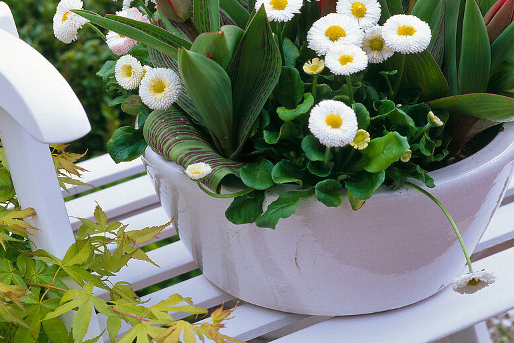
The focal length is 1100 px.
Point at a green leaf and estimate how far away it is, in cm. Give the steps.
Pixel: (252, 74)
Opposite edges: (235, 156), (264, 8)
Apparent span = √((264 − 235)² + (156 − 8)²) = 151 px
Real span ≈ 13.3 cm
Depth = focal length × real span / apparent span = 1100 × 13.3 / 151 = 96.9 cm
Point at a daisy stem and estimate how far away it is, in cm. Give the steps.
Pixel: (450, 221)
Opposite edges: (409, 181), (472, 271)
Apparent span = √((472 − 409)² + (271 − 181)²) = 110 px
Real span ≈ 9.5 cm
Depth = focal length × real span / apparent span = 1100 × 9.5 / 110 = 95.0 cm
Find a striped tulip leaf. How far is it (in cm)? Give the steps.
Pixel: (186, 144)
Opposite edges: (148, 116), (237, 175)
Apparent span = √((237 − 148)² + (175 − 116)²) = 107 px
Real span ≈ 9.6 cm
Depth = focal length × real span / apparent span = 1100 × 9.6 / 107 = 98.7 cm
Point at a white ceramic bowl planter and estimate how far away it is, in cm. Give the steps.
Pixel: (343, 237)
Opposite edges: (193, 255), (490, 217)
Apparent span = √((490 − 193)² + (255 − 217)²) = 299 px
Real span ≈ 27.3 cm
Depth = focal length × real span / apparent span = 1100 × 27.3 / 299 = 100.4 cm
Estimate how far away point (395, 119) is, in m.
0.963
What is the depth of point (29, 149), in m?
0.985
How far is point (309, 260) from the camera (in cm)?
99.2
